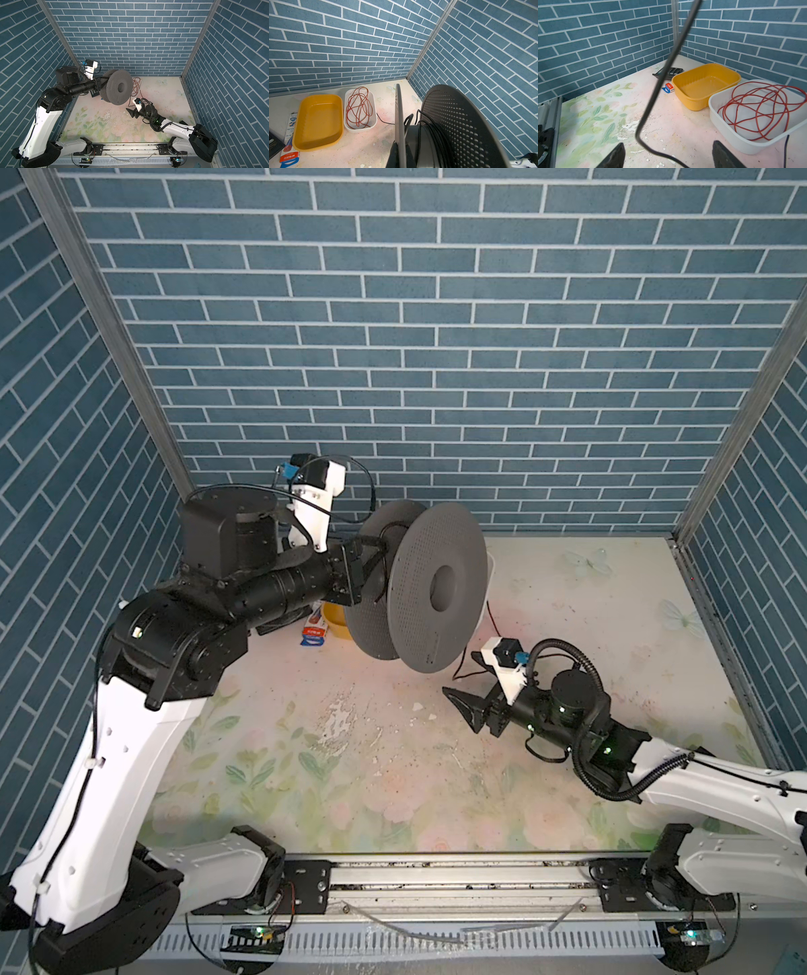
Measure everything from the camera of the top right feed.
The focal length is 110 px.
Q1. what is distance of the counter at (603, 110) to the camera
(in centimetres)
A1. 41.3 centimetres

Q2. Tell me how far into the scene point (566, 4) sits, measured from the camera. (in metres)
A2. 0.407 metres

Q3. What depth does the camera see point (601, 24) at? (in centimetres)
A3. 50.1 centimetres

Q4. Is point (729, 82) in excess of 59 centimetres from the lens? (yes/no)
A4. no

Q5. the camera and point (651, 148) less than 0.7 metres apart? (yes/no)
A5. yes

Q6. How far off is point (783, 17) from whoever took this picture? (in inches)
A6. 15.0 inches

